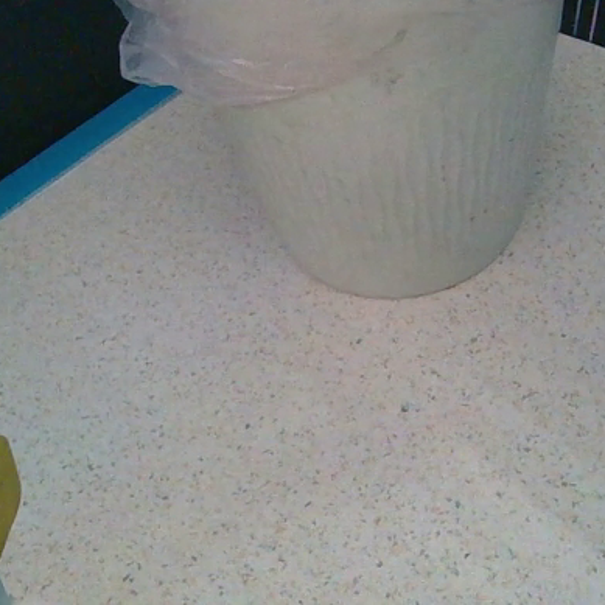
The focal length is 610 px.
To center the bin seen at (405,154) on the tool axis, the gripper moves 0.054 m to the right and 0.039 m down.
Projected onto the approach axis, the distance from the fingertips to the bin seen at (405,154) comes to 0.264 m.
